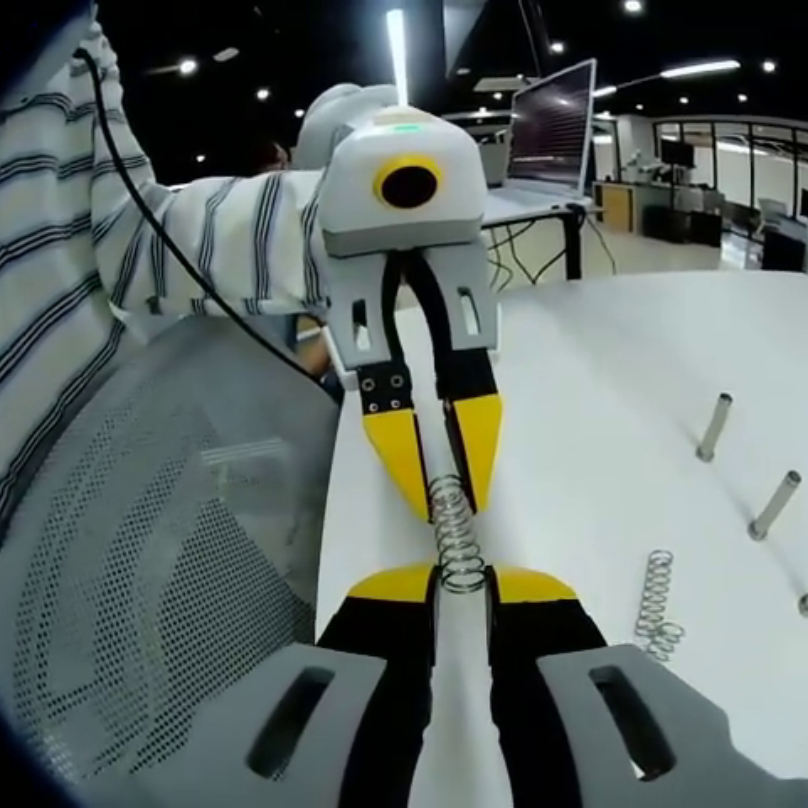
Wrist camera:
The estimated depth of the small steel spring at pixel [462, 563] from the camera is 123 millimetres.
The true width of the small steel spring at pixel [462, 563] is 16 millimetres.
